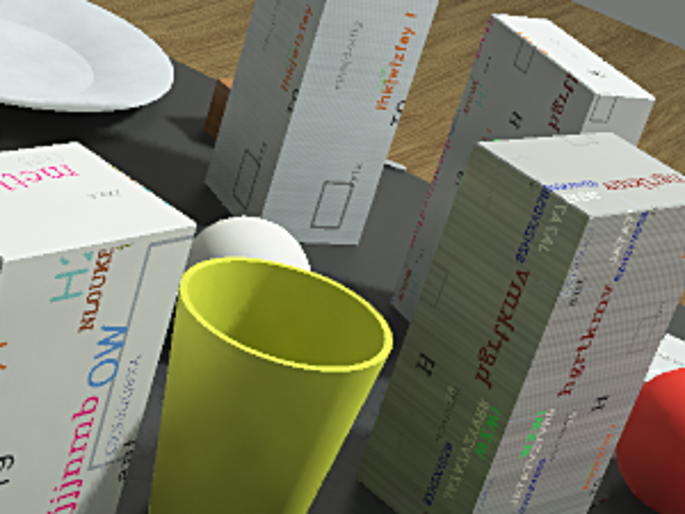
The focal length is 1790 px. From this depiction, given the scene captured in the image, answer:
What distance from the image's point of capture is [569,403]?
0.776 m

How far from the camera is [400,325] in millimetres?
979

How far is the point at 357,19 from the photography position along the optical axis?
0.976 meters

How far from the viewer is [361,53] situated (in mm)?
988

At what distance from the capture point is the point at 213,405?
68.6 centimetres

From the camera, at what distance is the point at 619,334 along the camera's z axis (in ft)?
2.543

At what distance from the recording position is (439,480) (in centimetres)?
78.0
